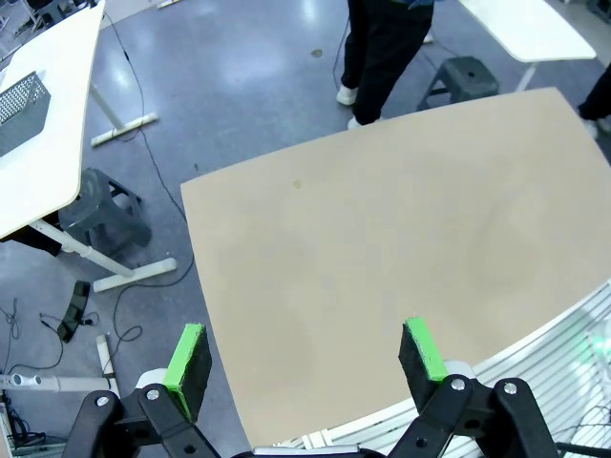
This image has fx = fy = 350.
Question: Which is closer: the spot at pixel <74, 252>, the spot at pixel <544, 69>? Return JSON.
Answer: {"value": "spot at pixel <74, 252>"}

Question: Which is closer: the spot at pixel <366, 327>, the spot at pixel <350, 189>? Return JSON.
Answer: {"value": "spot at pixel <366, 327>"}

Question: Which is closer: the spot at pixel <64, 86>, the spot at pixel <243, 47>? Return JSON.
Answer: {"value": "spot at pixel <64, 86>"}

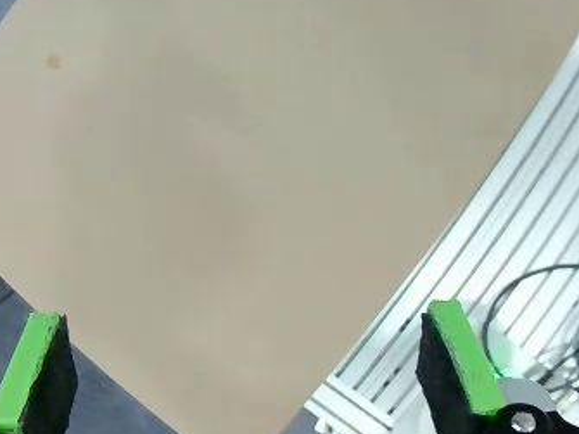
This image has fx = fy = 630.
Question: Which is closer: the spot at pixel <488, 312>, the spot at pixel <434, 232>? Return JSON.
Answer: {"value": "spot at pixel <434, 232>"}

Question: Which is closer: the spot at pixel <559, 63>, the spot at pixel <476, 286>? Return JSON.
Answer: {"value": "spot at pixel <559, 63>"}

